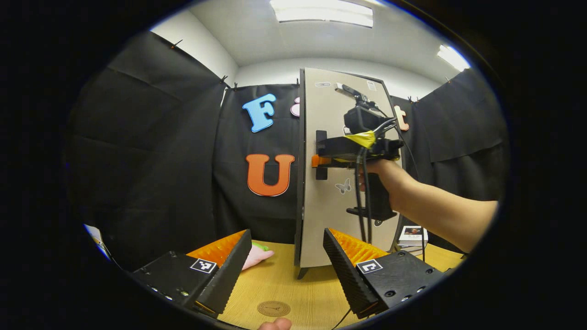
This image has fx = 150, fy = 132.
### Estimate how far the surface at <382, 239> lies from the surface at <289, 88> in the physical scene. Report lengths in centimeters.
124.8 cm

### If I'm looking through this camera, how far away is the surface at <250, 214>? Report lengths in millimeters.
I'd say 884 mm.

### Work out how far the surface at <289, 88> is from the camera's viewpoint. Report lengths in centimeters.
Somewhere near 102.6 cm.

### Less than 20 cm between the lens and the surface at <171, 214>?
Nope.

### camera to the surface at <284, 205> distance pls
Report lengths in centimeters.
It's 87.4 cm away.

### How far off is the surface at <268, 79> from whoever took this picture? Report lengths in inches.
55.8 in or so.

